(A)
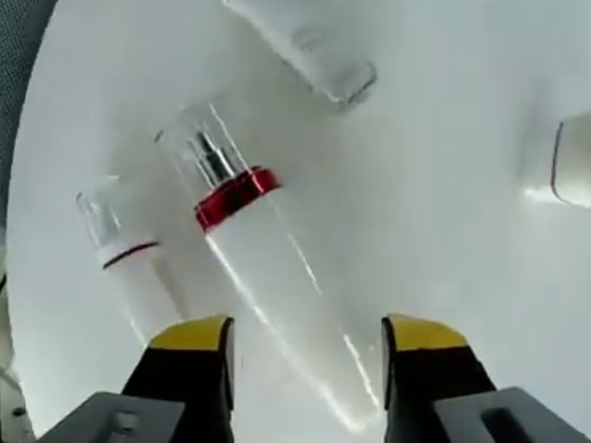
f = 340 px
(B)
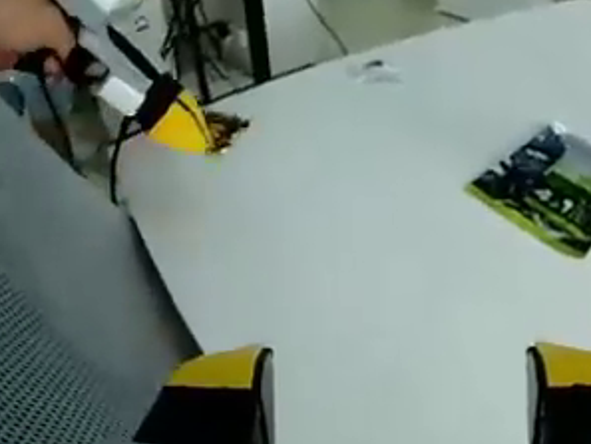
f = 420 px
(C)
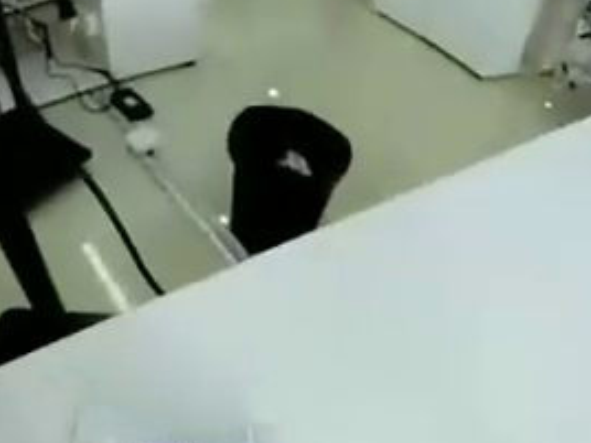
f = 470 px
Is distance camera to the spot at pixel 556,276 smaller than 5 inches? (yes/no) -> no
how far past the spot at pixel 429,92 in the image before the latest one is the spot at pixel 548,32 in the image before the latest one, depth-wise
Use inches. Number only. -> 5.3
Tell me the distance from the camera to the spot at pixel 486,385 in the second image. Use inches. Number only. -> 8.3
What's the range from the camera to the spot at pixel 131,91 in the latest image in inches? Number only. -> 60.1
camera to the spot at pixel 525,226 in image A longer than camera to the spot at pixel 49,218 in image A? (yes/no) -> no
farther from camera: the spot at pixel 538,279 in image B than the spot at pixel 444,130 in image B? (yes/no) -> no
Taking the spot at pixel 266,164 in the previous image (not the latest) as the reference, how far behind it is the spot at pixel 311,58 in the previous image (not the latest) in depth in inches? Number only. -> 70.8
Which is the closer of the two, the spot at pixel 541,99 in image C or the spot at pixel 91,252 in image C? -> spot at pixel 91,252 in image C
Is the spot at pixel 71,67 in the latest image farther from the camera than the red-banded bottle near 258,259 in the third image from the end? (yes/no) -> yes
